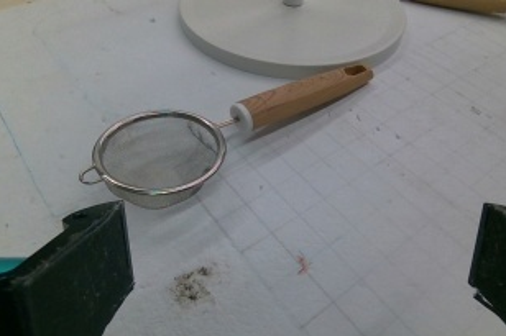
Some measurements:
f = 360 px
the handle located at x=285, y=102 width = 2.0 cm
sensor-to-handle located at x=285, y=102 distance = 22.6 cm
